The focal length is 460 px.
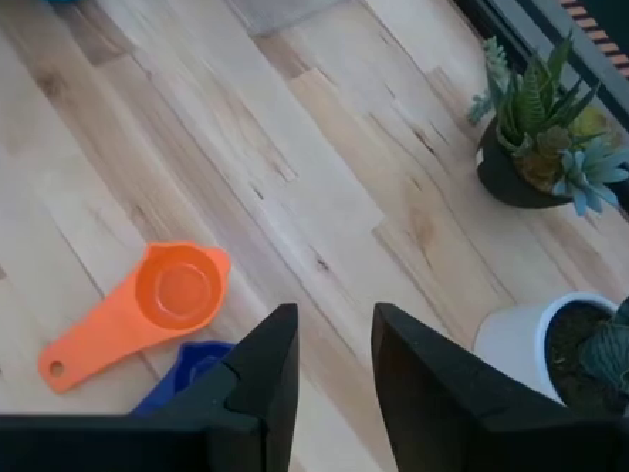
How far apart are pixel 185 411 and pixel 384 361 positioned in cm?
4.7

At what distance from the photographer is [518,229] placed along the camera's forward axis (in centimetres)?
42.8

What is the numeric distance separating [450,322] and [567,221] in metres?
0.17

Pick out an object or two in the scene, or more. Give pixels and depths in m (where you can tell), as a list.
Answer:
- dark blue cup [189, 371]
- orange cup [154, 307]: 0.297 m

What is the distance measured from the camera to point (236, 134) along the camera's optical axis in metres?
0.38

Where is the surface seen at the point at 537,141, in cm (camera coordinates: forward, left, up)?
(34.9, -16.4, 7.0)

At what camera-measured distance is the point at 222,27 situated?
1.327 ft

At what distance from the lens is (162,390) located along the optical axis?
11.21 inches

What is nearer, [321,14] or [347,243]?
[347,243]

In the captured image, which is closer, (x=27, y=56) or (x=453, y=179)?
(x=27, y=56)

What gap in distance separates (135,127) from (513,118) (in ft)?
0.96

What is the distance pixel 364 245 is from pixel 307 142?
0.10 m

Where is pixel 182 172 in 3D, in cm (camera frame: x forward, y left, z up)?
(35.4, 10.2, 4.9)

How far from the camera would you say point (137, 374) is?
30.2 centimetres

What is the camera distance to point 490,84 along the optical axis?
37.7cm

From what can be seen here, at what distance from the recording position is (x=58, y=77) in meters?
0.35

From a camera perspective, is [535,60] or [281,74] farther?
[281,74]

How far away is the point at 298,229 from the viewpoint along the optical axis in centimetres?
36.7
